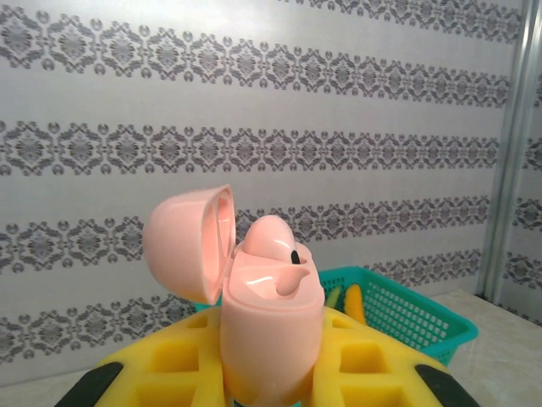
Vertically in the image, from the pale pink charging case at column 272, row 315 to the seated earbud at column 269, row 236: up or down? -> up
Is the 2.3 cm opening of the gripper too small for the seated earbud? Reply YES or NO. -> NO
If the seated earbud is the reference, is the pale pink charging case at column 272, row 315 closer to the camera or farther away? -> closer
